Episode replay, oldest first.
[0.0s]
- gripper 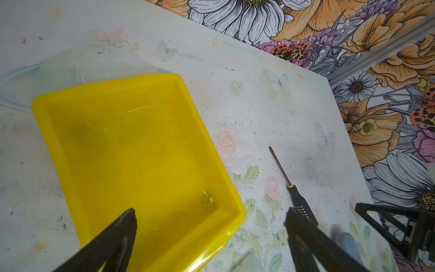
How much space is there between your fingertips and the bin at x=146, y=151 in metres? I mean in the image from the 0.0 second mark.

0.199

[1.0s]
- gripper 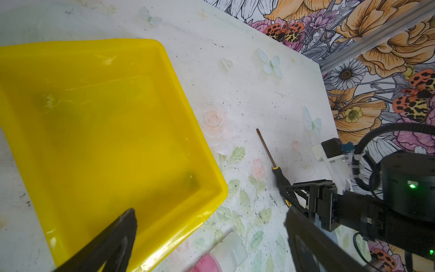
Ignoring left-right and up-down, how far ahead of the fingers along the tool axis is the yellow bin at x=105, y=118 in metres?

0.154

